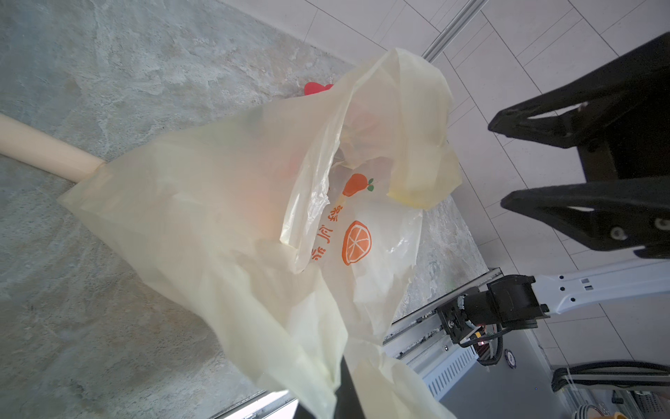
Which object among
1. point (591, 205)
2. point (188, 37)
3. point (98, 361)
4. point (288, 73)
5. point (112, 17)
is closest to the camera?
point (591, 205)

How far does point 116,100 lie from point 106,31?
0.360 feet

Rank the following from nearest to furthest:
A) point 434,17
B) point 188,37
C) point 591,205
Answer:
1. point 591,205
2. point 188,37
3. point 434,17

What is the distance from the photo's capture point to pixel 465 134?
0.83 meters

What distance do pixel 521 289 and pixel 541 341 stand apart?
457mm

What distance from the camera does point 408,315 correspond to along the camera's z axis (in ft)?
1.48

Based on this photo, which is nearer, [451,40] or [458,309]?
[458,309]

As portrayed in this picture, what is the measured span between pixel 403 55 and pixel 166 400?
0.32 meters

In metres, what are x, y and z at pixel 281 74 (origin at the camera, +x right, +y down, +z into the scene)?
(-0.095, -0.286, 0.496)

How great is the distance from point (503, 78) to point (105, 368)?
1065 millimetres

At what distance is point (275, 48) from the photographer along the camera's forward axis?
0.52m

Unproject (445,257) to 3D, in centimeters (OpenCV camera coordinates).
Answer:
(31.3, 9.6, 61.0)

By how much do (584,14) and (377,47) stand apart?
52.3 centimetres

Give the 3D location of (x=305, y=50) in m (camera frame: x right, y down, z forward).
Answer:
(-0.050, -0.394, 0.585)

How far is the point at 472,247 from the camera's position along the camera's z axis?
71.7 centimetres

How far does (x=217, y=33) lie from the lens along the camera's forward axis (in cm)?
43.5

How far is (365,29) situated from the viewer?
0.70 metres

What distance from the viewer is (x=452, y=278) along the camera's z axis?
0.59 meters

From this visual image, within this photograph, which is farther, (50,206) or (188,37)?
(188,37)

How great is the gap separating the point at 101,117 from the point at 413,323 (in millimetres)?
549

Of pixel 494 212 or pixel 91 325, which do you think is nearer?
pixel 91 325

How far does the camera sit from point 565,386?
2.130 feet

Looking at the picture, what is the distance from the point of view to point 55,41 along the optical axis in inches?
10.90
